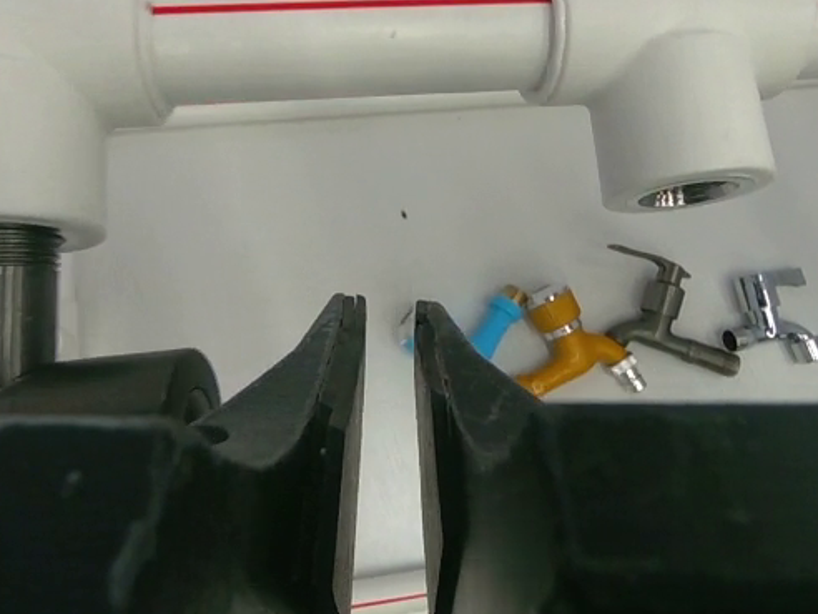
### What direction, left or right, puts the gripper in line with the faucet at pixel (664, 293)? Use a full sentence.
Aligning the TCP with the faucet at pixel (664, 293) requires a shift to the right.

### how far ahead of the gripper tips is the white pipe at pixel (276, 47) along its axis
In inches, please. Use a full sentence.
For the fingertips to be even with the white pipe at pixel (276, 47), the arm must advance 1.4 inches.

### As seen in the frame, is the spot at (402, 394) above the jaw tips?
No.

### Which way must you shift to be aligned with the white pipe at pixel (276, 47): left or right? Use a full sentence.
In the photo, the white pipe at pixel (276, 47) is found to the left of the gripper.

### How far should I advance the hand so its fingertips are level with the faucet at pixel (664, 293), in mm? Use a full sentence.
Depth-wise, along the approach, the faucet at pixel (664, 293) lies in front of the fingers by 209 millimeters.

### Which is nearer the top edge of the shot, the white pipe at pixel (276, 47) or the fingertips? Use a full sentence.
The white pipe at pixel (276, 47) is nearer the top of the shot than the fingertips.

